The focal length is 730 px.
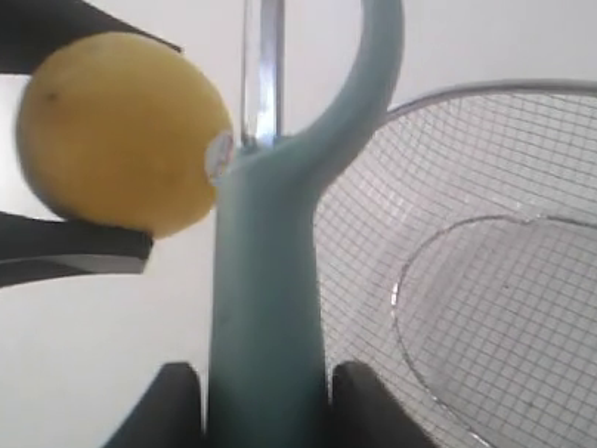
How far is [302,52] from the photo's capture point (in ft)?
1.676

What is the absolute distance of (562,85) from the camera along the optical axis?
0.354m

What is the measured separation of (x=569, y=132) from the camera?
14.53 inches

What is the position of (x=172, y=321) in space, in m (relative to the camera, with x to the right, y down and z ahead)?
(-0.078, 0.061, 0.448)

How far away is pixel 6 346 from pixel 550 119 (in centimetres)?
36.7

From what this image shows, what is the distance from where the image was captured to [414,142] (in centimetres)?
39.2

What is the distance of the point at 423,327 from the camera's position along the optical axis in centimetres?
38.8

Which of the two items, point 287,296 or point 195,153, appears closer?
point 287,296

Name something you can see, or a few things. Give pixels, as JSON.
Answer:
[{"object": "metal blade", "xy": [260, 36]}, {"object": "small pale sticker", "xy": [220, 154]}]

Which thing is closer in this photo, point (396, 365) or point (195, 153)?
point (195, 153)

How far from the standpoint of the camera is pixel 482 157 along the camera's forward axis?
393 millimetres

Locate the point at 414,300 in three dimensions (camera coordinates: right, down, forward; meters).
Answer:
(0.062, 0.041, 0.395)

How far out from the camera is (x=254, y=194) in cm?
11.6

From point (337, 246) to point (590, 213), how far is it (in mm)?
129

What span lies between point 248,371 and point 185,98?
105 millimetres

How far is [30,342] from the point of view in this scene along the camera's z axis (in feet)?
1.573

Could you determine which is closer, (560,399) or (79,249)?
(79,249)

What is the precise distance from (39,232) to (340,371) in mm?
107
